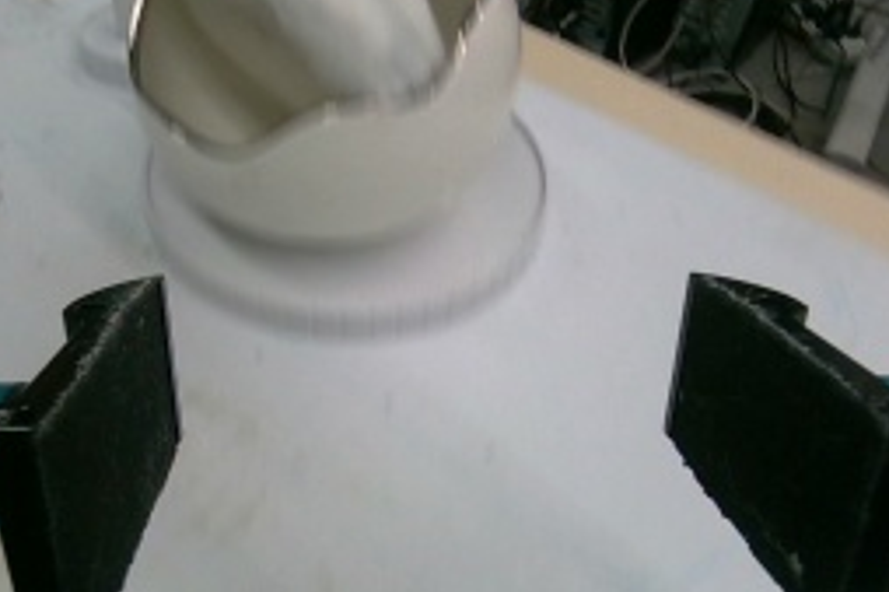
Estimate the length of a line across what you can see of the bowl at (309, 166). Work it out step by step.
Actual size ≈ 11.9 cm
Edges: (141, 113), (511, 87)
Apparent size = √((511 - 141)² + (113 - 87)²) = 371 px
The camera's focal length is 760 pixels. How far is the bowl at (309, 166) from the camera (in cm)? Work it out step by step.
Depth = focal length × actual size / apparent size = 760 × 11.9 / 371 = 24.4 cm
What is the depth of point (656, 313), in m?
0.29
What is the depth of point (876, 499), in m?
0.07
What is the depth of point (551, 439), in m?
0.25
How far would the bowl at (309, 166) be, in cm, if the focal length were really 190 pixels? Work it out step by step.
Depth = focal length × actual size / apparent size = 190 × 11.9 / 371 = 6.1 cm
